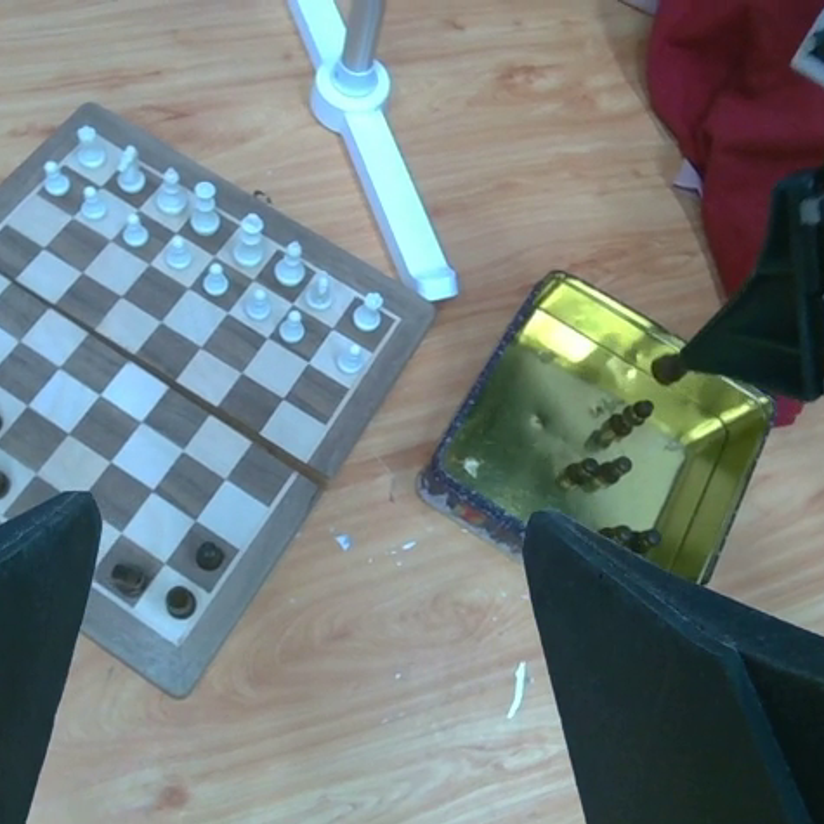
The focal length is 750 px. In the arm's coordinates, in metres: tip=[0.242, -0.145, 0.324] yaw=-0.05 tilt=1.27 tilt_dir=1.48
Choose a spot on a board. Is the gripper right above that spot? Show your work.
Board: pixel (101, 373)
Where the gripper would land: (252, 659)
Error right in the image ≈ -0.101 m
Error up in the image ≈ 0.161 m
Image right, in the arm's axes = (cos(yaw), sin(yaw)) = (cos(-0.05), sin(-0.05)) = (0.999, -0.050)
Image up, in the arm's axes = (-sin(yaw), cos(yaw)) = (0.050, 0.999)
Move = error right · image right + error up · image up = -0.101 · (0.999, -0.050) + 0.161 · (0.050, 0.999) = (-0.093, 0.166) m
Target = tip + move = (0.242, -0.145) + (-0.093, 0.166) = (0.149, 0.021) m
Distance to move = √((-0.093)² + 0.166²) = 0.190 m
Lined up (within 0.02 m)? 0.190 ≥ 0.02, so no
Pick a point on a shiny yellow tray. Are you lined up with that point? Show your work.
Shiny yellow tray: pixel (465, 495)
Where the gripper would land: (252, 659)
Error right in the image ≈ 0.118 m
Error up in the image ≈ 0.090 m
Image right, in the arm's axes = (cos(yaw), sin(yaw)) = (cos(-0.05), sin(-0.05)) = (0.999, -0.050)
Image up, in the arm's axes = (-sin(yaw), cos(yaw)) = (0.050, 0.999)
Move = error right · image right + error up · image up = 0.118 · (0.999, -0.050) + 0.090 · (0.050, 0.999) = (0.122, 0.084) m
Target = tip + move = (0.242, -0.145) + (0.122, 0.084) = (0.364, -0.061) m
Distance to move = √(0.122² + 0.084²) = 0.148 m
Lined up (within 0.02 m)? 0.148 ≥ 0.02, so no
